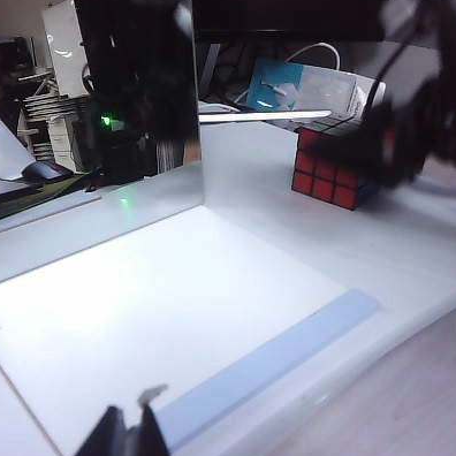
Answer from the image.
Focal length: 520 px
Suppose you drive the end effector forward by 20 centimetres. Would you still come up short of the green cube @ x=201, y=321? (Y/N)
No green cube in this image.

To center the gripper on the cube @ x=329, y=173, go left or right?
Right.

